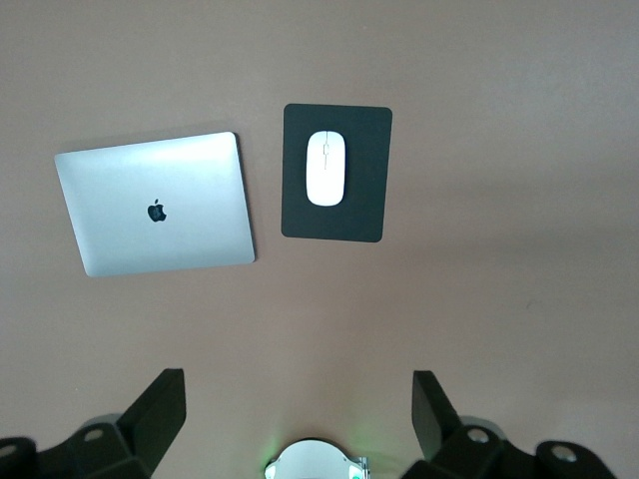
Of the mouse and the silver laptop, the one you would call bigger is the silver laptop.
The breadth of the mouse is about 5.8 centimeters.
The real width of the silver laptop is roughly 21.0 centimeters.
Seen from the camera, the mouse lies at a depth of 58.2 centimeters.
